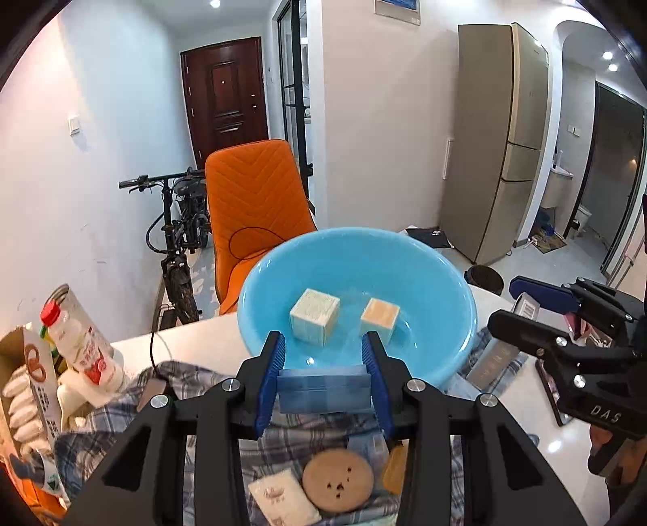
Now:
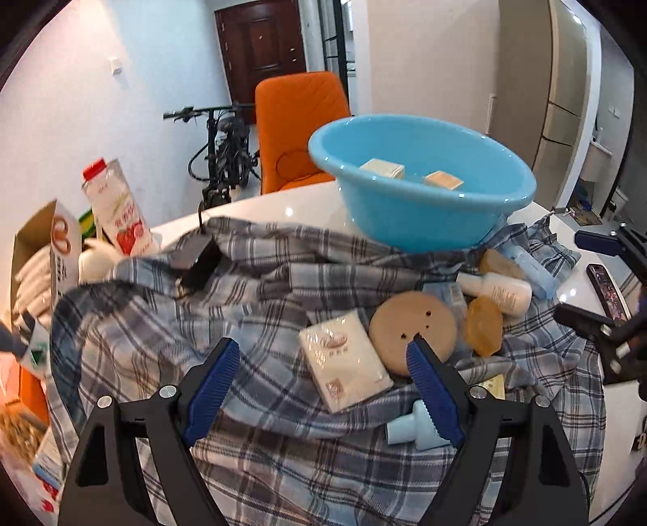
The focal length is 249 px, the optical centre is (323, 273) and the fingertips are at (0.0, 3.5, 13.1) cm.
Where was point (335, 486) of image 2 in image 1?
out of view
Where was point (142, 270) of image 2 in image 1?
[115, 418]
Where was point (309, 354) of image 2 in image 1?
[257, 501]
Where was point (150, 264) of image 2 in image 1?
[120, 409]
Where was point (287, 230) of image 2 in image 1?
[229, 385]
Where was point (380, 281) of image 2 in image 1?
[310, 440]
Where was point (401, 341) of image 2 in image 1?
[327, 489]
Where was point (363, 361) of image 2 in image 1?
[297, 506]
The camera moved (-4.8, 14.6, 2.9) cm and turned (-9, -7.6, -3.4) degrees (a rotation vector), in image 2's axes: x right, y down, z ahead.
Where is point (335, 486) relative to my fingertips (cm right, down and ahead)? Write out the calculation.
Same point in image 1: out of view, so can't triangulate
Estimated depth: about 13.9 cm
Right of the camera: about 0.9 cm
Down from the camera: about 16.4 cm
From the fingertips = (right, down, depth) - fingertips = (0.9, 16.4, 13.9) - (0.0, 3.5, 13.1) = (0.9, 12.9, 0.8) cm
Between the fingers? no
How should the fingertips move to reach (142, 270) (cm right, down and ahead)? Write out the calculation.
Same point in image 1: (115, 418)
Lens distortion: too large to triangulate
Estimated depth: about 23.6 cm
Right of the camera: about -21.3 cm
Down from the camera: about -0.3 cm
From the fingertips = (right, down, depth) - fingertips = (-21.3, -0.3, 23.6) - (0.0, 3.5, 13.1) = (-21.3, -3.8, 10.5) cm
Between the fingers? no
